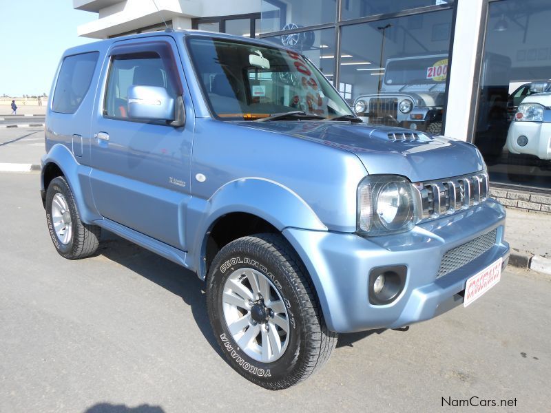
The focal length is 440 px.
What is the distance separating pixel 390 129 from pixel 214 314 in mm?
1550

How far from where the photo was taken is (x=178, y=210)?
2.80 meters

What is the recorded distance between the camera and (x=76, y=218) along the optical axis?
4020 millimetres

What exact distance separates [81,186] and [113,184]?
25.4 inches

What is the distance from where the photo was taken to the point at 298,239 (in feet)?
6.89

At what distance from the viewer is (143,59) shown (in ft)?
10.8

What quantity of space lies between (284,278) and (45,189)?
11.5 ft

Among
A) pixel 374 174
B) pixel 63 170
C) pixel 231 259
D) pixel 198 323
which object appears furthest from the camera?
pixel 63 170

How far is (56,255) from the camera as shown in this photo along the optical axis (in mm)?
4586

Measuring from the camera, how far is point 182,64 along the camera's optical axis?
2852mm

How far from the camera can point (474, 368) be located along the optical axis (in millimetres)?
2656

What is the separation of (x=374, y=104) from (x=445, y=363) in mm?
6101

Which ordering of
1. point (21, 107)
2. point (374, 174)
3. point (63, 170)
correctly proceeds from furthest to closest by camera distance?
point (21, 107)
point (63, 170)
point (374, 174)

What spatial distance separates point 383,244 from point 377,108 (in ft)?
21.1

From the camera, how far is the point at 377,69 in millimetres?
8164

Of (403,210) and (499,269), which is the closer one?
(403,210)

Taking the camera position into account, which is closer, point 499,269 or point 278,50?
point 499,269

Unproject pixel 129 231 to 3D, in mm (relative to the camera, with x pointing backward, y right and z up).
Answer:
(-3385, -1126, -194)

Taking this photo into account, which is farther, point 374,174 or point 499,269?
point 499,269

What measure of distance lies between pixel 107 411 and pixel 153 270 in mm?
2042

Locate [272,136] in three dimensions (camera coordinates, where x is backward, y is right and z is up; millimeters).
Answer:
(-2342, -17, 374)

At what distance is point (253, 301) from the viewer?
2.46 m

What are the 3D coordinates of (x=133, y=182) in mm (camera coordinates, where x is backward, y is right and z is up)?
(-3188, -1035, 173)
